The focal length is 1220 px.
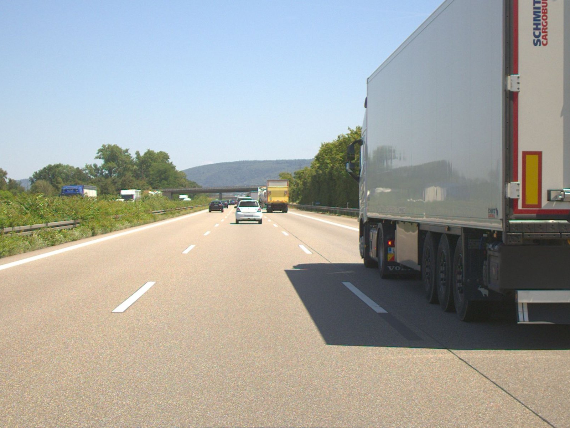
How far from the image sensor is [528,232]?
11.5 metres

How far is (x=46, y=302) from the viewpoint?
1755 cm

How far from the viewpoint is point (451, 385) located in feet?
32.9

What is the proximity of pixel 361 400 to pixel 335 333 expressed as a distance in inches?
178

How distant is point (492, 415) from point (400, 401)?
33.4 inches

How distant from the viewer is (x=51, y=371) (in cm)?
1067

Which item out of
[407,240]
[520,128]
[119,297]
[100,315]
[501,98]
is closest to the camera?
[520,128]

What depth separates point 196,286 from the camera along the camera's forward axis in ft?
68.1

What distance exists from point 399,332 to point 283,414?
5.47 metres

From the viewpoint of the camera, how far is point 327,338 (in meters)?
13.3

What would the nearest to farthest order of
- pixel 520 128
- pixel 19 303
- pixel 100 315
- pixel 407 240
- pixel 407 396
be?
pixel 407 396 → pixel 520 128 → pixel 100 315 → pixel 19 303 → pixel 407 240

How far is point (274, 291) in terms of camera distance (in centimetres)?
1990

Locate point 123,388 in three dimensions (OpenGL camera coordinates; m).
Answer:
(-1.31, -1.39, -9.84)

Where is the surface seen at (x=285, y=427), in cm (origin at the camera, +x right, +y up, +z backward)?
(0, -140, -812)

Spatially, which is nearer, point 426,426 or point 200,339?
point 426,426

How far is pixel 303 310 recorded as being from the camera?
658 inches

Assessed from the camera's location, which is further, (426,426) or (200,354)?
(200,354)

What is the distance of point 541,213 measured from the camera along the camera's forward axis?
36.1ft

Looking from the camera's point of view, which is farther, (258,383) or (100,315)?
(100,315)

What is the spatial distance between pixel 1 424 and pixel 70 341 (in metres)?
4.80

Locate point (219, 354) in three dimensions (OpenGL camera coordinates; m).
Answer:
(-0.64, -1.37, -11.96)

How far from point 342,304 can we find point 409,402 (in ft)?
27.8

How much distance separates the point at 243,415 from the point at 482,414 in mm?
1688
